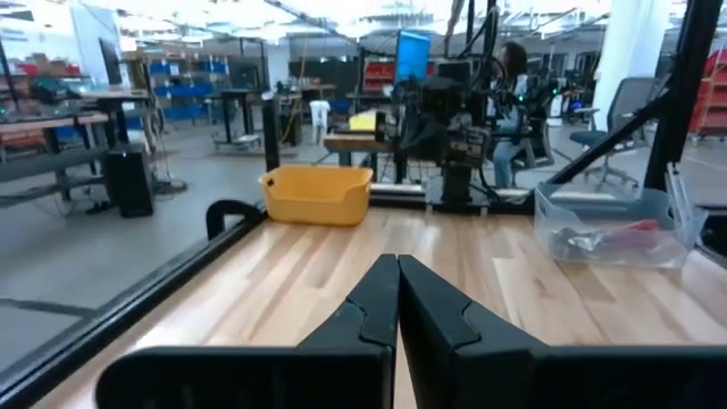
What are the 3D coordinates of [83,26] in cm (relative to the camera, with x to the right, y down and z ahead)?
(-313.8, -201.3, 404.6)

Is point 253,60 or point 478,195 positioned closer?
point 478,195

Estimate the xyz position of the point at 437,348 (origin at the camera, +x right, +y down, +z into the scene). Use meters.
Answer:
(0.013, 0.026, 0.067)

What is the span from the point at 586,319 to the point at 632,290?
0.108 meters

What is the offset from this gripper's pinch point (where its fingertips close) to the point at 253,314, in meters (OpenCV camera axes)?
(-0.139, 0.104, 0.315)

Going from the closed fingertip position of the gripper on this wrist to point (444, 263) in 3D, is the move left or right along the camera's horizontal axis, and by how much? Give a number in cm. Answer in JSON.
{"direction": "right", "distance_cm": 10.6}

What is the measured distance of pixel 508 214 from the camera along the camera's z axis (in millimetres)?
737

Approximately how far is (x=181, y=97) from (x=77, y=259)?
397.8 centimetres

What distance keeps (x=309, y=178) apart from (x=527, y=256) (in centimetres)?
45.8

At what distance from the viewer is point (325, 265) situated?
1.762 feet

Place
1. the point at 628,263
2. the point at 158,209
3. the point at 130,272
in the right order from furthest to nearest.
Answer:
the point at 158,209 → the point at 130,272 → the point at 628,263

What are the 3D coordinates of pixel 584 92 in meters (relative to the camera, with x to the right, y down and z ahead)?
(2.893, -1.526, 4.831)

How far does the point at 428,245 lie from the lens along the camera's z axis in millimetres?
599

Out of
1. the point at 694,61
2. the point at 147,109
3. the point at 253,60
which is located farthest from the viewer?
the point at 253,60

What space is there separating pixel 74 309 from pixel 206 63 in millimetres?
4574

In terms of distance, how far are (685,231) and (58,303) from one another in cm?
265.5

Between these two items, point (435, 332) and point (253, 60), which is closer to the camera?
point (435, 332)

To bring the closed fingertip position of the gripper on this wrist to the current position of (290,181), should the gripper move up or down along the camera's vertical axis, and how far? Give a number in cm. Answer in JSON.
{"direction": "up", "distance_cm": 7.6}

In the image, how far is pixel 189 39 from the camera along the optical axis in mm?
5295

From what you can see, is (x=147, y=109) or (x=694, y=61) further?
(x=147, y=109)

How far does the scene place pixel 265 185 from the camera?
68.9 centimetres

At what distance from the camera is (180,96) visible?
5676 mm

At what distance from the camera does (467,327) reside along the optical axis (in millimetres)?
63

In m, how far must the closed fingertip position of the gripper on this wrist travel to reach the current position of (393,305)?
0.038

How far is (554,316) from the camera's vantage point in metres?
0.414

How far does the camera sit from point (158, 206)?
3.565 meters

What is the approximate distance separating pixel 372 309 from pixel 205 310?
41.9 cm
